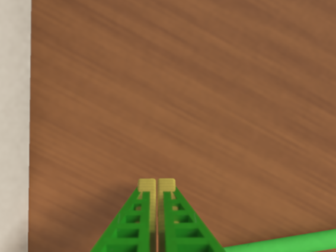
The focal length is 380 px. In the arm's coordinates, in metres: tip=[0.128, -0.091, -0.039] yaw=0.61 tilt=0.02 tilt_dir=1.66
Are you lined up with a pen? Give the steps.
Pen: pixel (291, 243)
Spot straight below the gripper: (156, 178)
Gap right in the image ≈ 0.062 m
Gap up in the image ≈ -0.031 m
Image right, in the arm's axes = (cos(yaw), sin(yaw)) = (cos(0.61), sin(0.61)) = (0.820, 0.573)
Image up, in the arm's axes = (-sin(yaw), cos(yaw)) = (-0.573, 0.820)
Move = gap right × image right + gap up × image up = 0.062 × (0.820, 0.573) + (-0.031) × (-0.573, 0.820) = (0.069, 0.010) m
New position = tip + move = (0.128, -0.091) + (0.069, 0.010) = (0.197, -0.081) m
Distance to move = √(0.069² + 0.010²) = 0.070 m
Lined up (within 0.02 m)? 0.070 ≥ 0.02, so no
